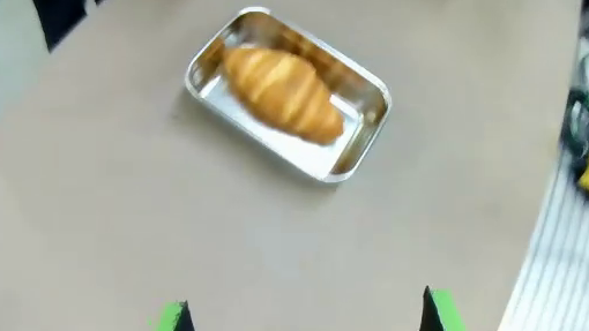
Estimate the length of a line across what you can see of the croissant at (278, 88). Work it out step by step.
Physical size ≈ 12.9 cm
Endpoints: (224, 67), (340, 113)
Size in pixels = √((340 − 224)² + (113 − 67)²) = 125 px
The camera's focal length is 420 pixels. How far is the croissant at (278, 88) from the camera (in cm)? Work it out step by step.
Distance = focal length × physical size / size in pixels = 420 × 12.9 / 125 = 43.3 cm
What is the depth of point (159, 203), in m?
0.384
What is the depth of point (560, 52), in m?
0.602
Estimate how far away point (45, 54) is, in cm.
129.7
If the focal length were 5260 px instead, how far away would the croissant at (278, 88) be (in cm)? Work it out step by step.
Distance = focal length × physical size / size in pixels = 5260 × 12.9 / 125 = 542.8 cm
